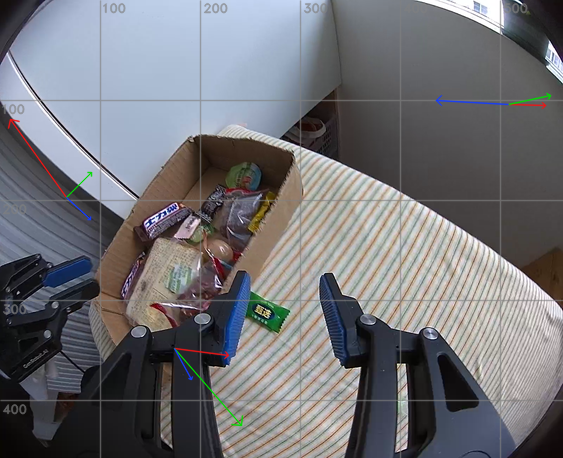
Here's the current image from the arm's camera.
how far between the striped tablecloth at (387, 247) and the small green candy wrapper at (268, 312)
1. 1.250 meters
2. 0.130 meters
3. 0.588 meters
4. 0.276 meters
2
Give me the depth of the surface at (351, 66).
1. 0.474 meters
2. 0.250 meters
1
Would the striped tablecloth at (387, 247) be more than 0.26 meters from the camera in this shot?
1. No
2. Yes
1
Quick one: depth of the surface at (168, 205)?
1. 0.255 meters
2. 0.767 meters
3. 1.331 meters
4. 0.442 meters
1
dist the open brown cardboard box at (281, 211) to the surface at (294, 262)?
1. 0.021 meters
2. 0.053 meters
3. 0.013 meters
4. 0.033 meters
2
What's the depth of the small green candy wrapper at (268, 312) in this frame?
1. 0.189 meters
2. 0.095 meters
1
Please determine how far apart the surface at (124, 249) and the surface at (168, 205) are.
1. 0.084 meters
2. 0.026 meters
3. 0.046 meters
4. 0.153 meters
1
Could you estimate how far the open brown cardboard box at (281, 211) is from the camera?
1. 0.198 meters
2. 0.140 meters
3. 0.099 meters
1
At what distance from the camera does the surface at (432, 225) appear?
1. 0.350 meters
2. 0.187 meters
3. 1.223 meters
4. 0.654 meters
2
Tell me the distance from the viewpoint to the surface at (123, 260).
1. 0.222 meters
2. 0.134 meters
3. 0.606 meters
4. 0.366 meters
1
